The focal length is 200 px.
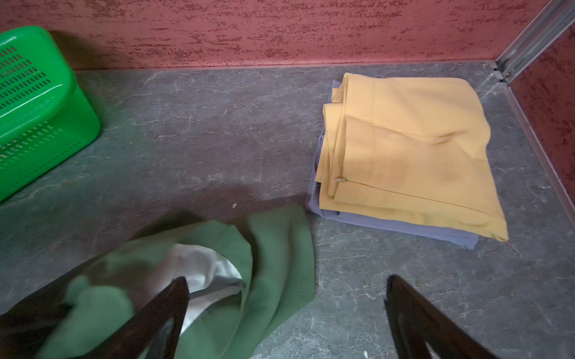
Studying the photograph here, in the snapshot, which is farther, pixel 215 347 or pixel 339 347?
pixel 339 347

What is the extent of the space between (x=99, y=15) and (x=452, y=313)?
711 mm

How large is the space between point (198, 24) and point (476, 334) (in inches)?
23.57

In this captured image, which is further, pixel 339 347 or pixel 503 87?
pixel 503 87

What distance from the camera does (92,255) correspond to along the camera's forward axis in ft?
0.956

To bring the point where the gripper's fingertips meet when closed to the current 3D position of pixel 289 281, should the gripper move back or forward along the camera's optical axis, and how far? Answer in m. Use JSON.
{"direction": "forward", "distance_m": 0.147}

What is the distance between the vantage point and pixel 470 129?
0.810ft

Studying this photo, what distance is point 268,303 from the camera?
22.2cm

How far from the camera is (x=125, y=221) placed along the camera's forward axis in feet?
1.016

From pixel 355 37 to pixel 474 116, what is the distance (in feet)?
0.812

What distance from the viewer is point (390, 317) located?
0.302 ft

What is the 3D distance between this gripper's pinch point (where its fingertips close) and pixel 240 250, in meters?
0.132

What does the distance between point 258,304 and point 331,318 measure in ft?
0.300

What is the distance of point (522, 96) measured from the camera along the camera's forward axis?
1.293ft

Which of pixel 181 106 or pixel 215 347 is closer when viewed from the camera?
pixel 215 347

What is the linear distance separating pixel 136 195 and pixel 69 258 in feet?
0.377

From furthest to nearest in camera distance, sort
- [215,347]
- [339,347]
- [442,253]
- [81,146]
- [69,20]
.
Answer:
[69,20]
[81,146]
[442,253]
[339,347]
[215,347]

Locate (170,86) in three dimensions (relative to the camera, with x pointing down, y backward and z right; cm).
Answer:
(-17.6, -42.3, -23.8)

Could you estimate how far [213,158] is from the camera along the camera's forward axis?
1.130 feet

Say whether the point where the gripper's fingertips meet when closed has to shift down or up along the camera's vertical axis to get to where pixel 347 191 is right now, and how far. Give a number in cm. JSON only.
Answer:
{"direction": "up", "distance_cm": 3.3}

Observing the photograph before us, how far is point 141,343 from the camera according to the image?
0.219 feet

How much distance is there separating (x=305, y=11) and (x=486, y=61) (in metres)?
0.355

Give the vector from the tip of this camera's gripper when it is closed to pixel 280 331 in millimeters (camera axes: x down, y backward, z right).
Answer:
(122, -144, -5)

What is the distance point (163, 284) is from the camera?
171mm

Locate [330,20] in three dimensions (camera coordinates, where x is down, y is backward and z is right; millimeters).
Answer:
(-262, -365, 83)

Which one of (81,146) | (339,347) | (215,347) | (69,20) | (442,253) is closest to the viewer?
(215,347)

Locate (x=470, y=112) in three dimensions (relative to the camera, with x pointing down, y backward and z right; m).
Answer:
(-0.075, -0.256, 0.238)
